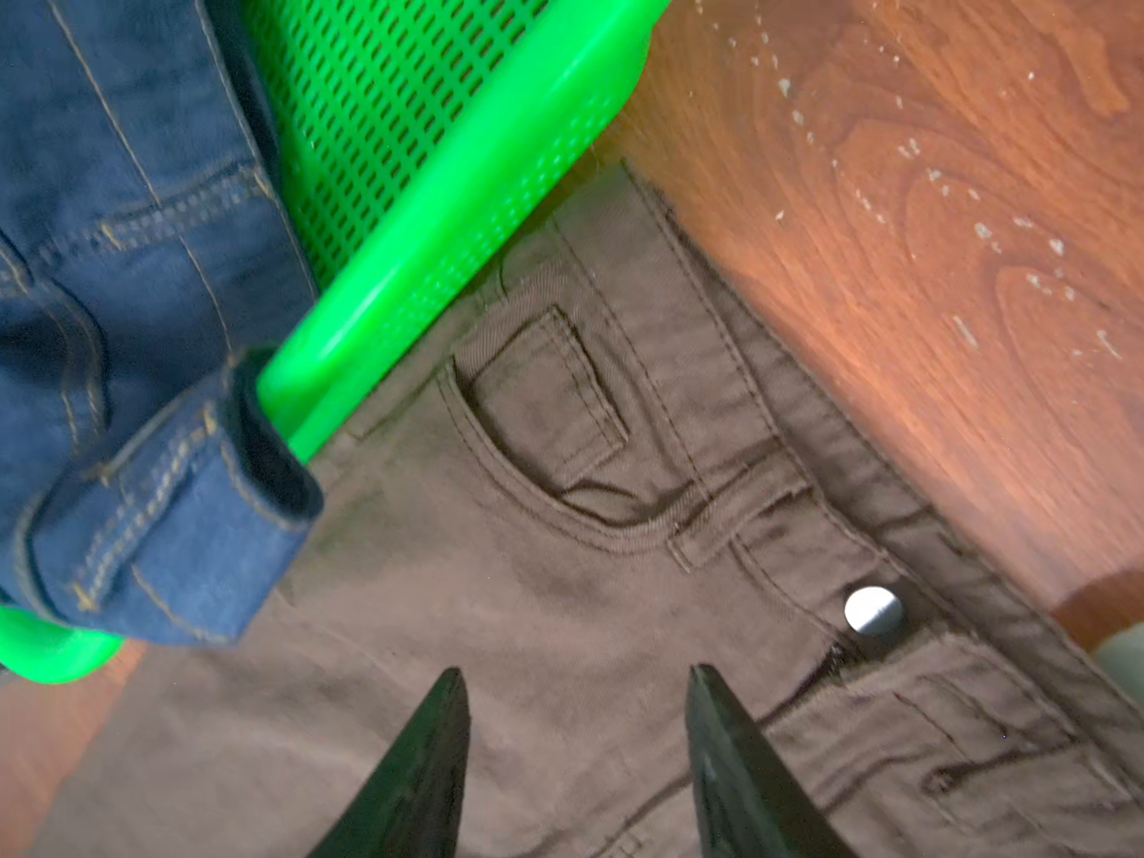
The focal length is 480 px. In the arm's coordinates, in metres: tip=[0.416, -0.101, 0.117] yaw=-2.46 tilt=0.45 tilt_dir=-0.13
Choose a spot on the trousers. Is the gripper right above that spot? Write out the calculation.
Trousers: at (612, 503)
Where the gripper would land: (673, 528)
Gap right in the picture ≈ -0.025 m
Gap up in the picture ≈ 0.007 m
Picture right, in the arm's axes = (cos(yaw), sin(yaw)) = (cos(-2.46), sin(-2.46)) = (-0.777, -0.630)
Picture up, in the arm's axes = (-sin(yaw), cos(yaw)) = (0.630, -0.777)
Move = gap right × picture right + gap up × picture up = -0.025 × (-0.777, -0.630) + 0.007 × (0.630, -0.777) = (0.024, 0.010) m
New position = tip + move = (0.416, -0.101) + (0.024, 0.010) = (0.440, -0.091) m
Distance to move = √(0.024² + 0.010²) = 0.026 m
Lined up (within 0.02 m)? 0.026 ≥ 0.02, so no
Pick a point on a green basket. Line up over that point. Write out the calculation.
Green basket: at (440, 105)
Where the gripper would land: (673, 528)
Gap right in the picture ≈ -0.091 m
Gap up in the picture ≈ 0.151 m
Picture right, in the arm's axes = (cos(yaw), sin(yaw)) = (cos(-2.46), sin(-2.46)) = (-0.777, -0.630)
Picture up, in the arm's axes = (-sin(yaw), cos(yaw)) = (0.630, -0.777)
Move = gap right × picture right + gap up × picture up = -0.091 × (-0.777, -0.630) + 0.151 × (0.630, -0.777) = (0.166, -0.060) m
New position = tip + move = (0.416, -0.101) + (0.166, -0.060) = (0.582, -0.161) m
Distance to move = √(0.166² + (-0.060)²) = 0.177 m
Lined up before the move (within 0.02 m)? 0.177 ≥ 0.02, so no
